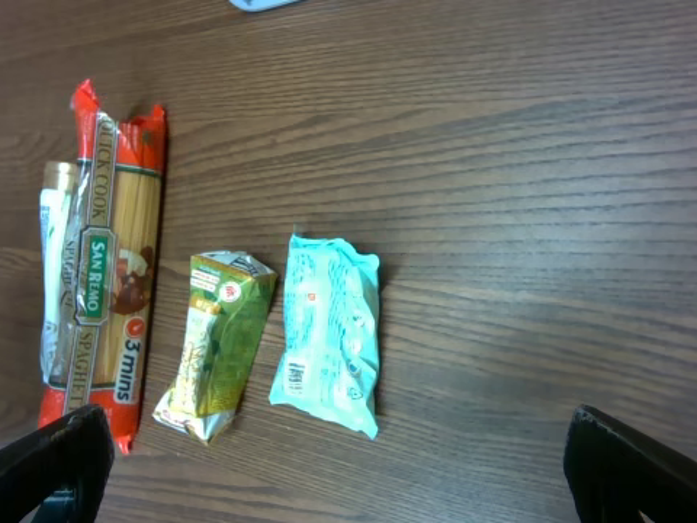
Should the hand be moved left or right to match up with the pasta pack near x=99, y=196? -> left
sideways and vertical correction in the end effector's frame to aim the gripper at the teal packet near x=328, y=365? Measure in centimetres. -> 1 left / 12 down
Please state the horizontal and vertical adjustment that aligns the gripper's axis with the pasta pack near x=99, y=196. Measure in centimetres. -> 19 left / 4 down
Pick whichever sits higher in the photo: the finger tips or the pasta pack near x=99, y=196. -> the pasta pack near x=99, y=196
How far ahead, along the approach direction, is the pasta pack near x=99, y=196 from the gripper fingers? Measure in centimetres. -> 29
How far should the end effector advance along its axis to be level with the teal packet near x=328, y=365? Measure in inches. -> 7
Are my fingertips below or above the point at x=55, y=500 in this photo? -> above
